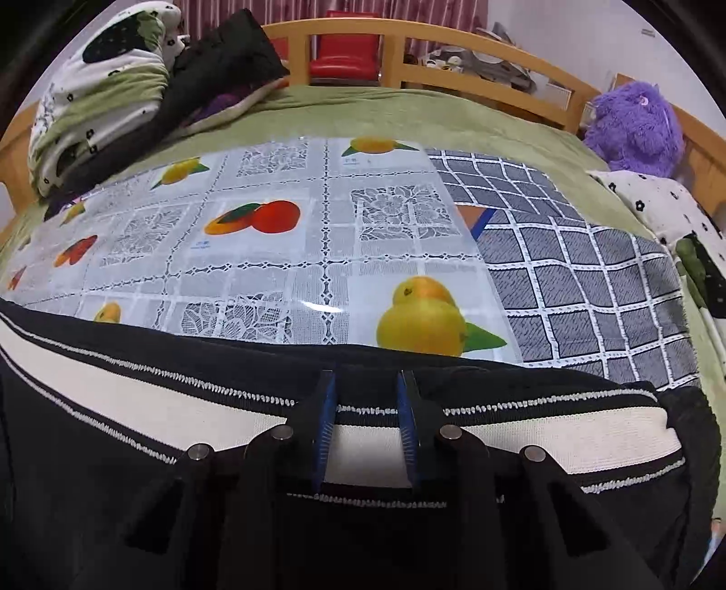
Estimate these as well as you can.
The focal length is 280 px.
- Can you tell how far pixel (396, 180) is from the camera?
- 24.9 centimetres
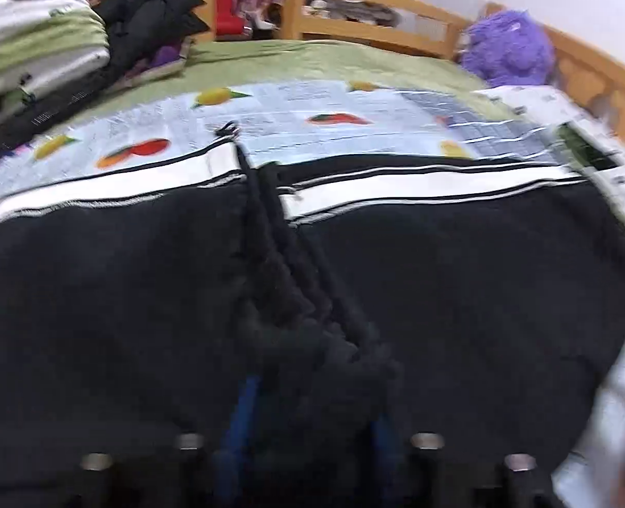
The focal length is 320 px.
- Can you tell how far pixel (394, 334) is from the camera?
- 16.3 centimetres
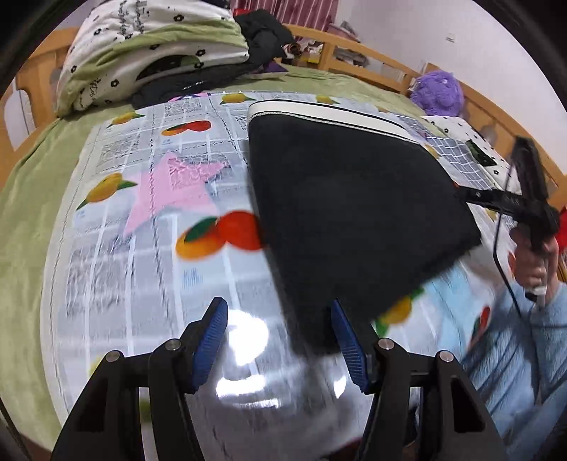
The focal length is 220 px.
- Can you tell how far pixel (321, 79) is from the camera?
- 74.4 centimetres
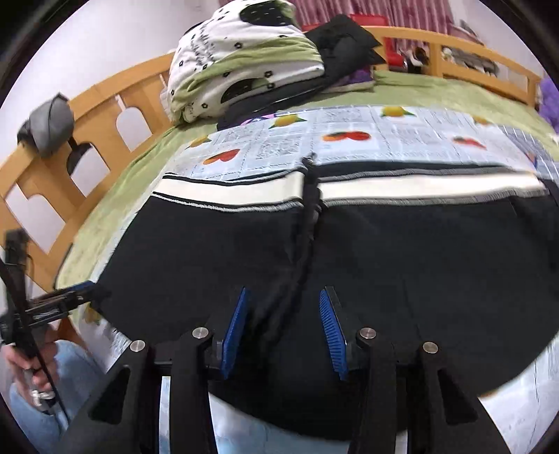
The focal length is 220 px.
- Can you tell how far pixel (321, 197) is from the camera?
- 24.1 centimetres
